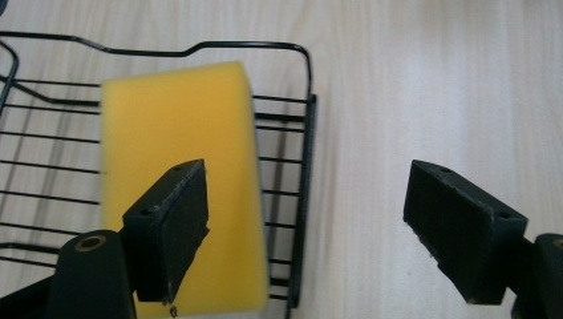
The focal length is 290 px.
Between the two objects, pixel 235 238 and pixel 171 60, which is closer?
pixel 235 238

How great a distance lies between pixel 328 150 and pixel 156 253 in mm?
142

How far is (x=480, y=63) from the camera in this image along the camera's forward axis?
0.196 metres

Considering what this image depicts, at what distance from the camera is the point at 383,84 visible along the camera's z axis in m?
0.198

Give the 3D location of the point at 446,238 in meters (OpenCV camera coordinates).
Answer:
(0.045, 0.022, 0.078)

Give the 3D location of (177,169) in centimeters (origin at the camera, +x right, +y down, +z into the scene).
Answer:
(-3.2, 0.3, 8.9)

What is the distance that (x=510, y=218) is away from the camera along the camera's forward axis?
0.065 metres

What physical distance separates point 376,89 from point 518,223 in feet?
0.485

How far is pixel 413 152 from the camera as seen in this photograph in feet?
0.617

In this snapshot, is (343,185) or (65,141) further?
(65,141)

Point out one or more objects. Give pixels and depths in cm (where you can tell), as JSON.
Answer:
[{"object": "yellow sponge", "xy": [181, 124], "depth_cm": 13.1}, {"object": "black wire basket", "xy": [302, 166]}]

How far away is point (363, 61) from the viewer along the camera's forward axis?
202 millimetres

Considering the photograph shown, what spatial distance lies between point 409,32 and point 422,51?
0.055 ft

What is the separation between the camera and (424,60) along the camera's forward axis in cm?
19.9

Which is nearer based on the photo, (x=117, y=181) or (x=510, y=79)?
(x=117, y=181)

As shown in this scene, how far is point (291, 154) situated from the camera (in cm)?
19.3

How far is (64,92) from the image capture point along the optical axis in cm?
21.5

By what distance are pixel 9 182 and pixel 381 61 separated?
27.7 cm
